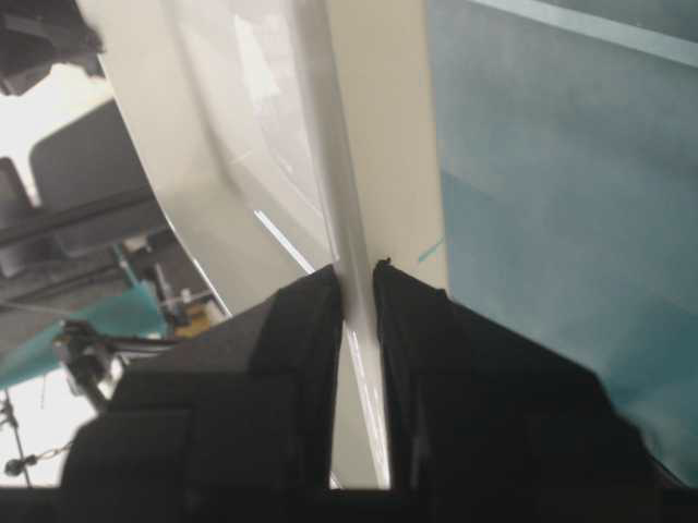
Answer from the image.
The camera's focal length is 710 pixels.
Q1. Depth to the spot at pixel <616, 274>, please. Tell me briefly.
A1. 46.6 centimeters, roughly.

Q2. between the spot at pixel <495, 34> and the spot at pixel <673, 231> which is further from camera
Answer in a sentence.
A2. The farther one is the spot at pixel <495, 34>.

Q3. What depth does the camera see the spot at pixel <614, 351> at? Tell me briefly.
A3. 49.8 centimeters or so.

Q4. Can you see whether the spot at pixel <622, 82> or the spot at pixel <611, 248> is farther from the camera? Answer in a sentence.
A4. The spot at pixel <611, 248> is deeper.

